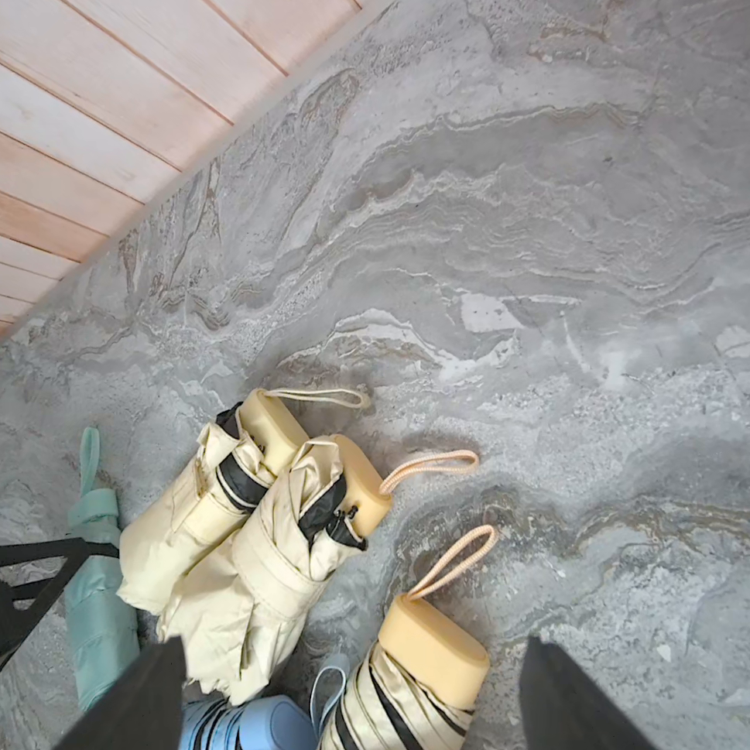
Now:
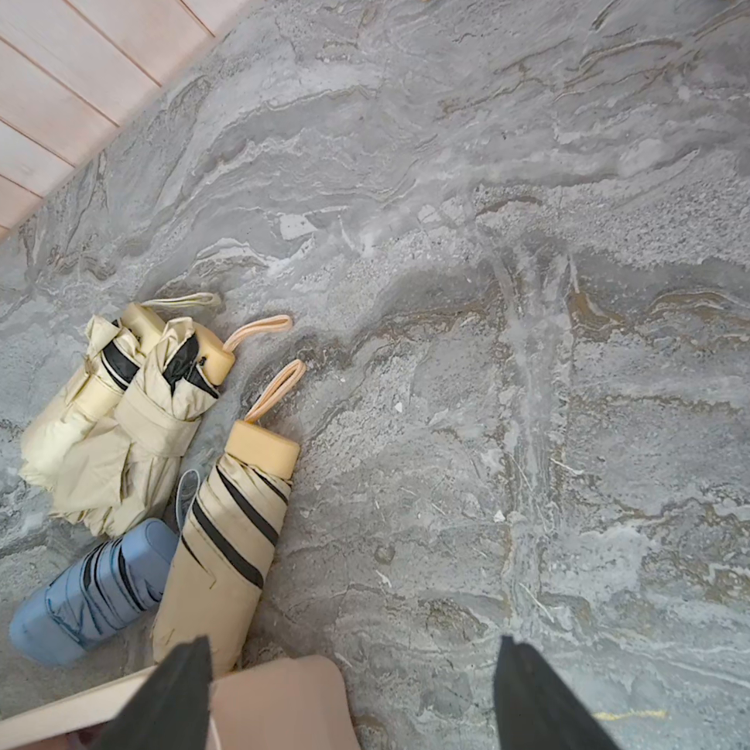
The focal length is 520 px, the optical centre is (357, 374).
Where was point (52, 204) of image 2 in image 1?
[155, 220]
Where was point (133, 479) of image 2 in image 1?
[255, 646]
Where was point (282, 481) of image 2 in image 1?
[464, 714]
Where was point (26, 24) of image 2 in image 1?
[129, 6]
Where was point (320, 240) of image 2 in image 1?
[528, 344]
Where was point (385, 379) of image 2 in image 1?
[639, 598]
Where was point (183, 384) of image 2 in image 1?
[324, 539]
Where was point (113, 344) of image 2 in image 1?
[231, 457]
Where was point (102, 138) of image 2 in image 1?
[213, 138]
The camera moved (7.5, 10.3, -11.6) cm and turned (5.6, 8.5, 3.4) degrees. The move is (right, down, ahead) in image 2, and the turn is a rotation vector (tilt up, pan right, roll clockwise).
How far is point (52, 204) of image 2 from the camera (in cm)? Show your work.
Match in image 1: (155, 220)
Lens distortion: small, but non-square pixels can throw off triangulation
Depth ≈ 59.8 cm
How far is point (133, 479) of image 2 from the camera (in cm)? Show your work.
Match in image 1: (255, 646)
Lens distortion: small, but non-square pixels can throw off triangulation
Depth ≈ 38.6 cm
